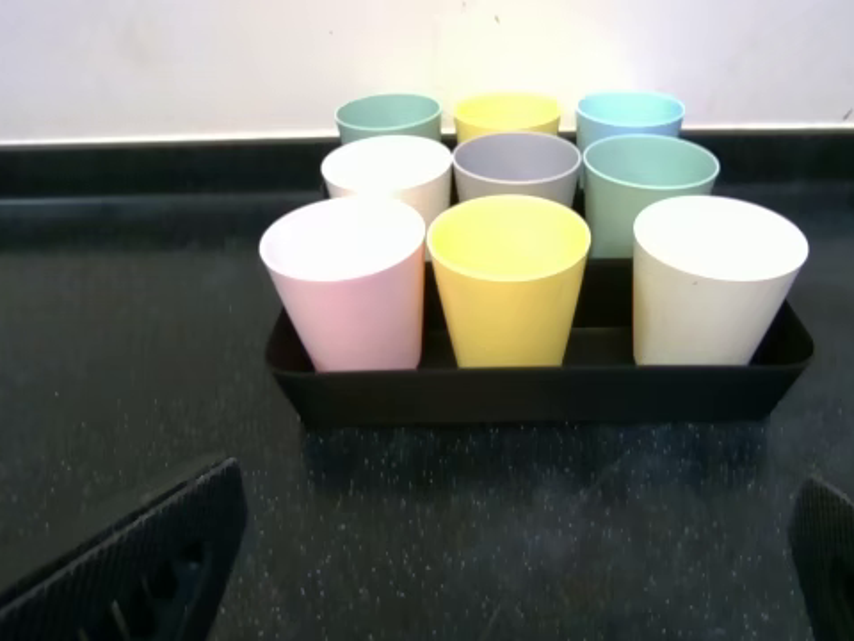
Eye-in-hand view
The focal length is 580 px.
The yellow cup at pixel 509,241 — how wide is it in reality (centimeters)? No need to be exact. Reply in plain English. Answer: Probably around 6 cm.
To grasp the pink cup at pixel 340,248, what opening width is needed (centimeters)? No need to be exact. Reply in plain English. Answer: I'd estimate 6 cm.
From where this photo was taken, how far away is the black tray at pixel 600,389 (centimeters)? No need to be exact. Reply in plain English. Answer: Depth: 28 cm.
